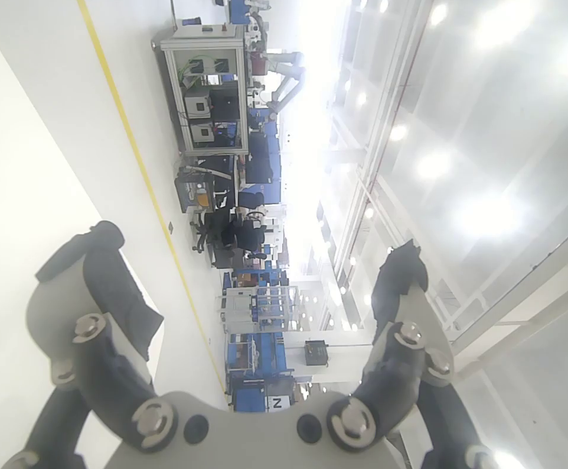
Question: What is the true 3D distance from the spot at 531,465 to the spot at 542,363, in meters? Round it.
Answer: About 1.46m.

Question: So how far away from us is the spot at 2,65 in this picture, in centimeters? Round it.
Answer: Around 33cm.

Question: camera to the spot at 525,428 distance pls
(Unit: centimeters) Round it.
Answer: Roughly 436cm.

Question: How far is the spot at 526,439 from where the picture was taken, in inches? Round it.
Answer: It's roughly 170in from the lens.

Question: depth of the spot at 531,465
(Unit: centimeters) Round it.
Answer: Somewhere near 412cm.

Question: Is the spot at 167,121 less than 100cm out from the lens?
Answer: no

